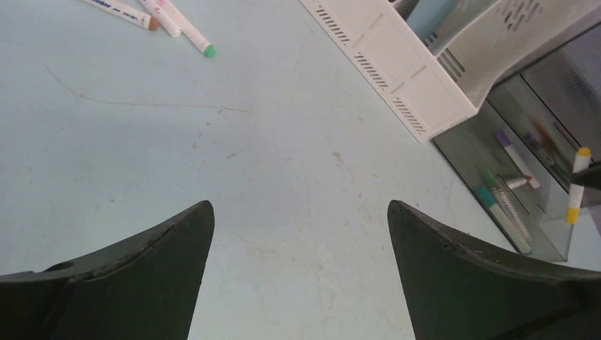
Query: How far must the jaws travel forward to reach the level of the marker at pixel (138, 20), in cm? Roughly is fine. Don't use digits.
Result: Twenty-one centimetres.
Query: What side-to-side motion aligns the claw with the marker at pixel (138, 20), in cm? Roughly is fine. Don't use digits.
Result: Fifteen centimetres left.
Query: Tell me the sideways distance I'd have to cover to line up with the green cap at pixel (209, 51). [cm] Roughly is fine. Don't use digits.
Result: Nine centimetres left.
